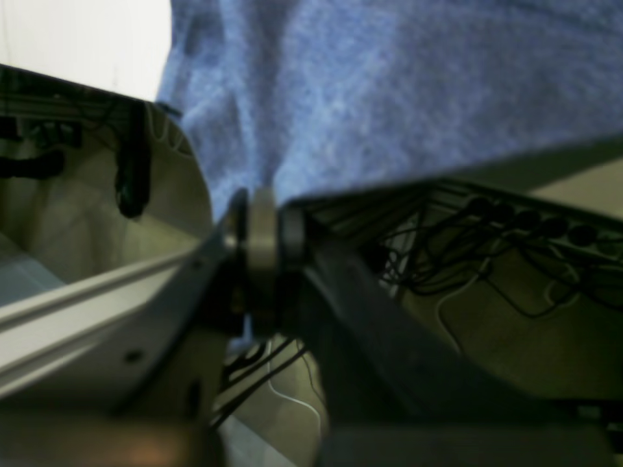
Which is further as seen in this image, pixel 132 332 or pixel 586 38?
pixel 586 38

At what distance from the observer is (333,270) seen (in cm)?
8.2

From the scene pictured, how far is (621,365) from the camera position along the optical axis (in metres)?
0.697

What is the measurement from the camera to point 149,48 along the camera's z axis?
0.588 ft

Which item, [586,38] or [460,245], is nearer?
[586,38]

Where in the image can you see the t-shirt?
(375, 83)

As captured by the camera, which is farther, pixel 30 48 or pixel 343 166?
pixel 30 48

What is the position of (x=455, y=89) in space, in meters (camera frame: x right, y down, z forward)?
(0.042, -0.043, 0.111)

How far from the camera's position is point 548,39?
0.113 metres

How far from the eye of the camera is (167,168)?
103.1 cm

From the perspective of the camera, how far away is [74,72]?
0.685ft

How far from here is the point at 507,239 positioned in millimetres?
719

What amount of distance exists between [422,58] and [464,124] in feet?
0.076

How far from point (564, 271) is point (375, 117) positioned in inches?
29.34

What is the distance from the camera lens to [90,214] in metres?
1.234

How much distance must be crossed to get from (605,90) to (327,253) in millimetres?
94

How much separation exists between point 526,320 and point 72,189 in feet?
4.778

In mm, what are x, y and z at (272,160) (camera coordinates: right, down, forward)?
(-13, -24, 114)
